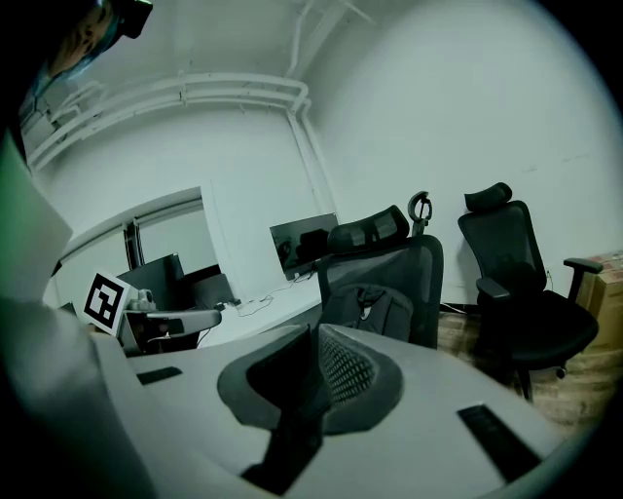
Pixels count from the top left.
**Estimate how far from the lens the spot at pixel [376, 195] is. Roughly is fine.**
5 feet

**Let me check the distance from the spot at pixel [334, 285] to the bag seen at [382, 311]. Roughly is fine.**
1 foot

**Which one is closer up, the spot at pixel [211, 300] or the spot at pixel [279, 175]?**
the spot at pixel [211, 300]

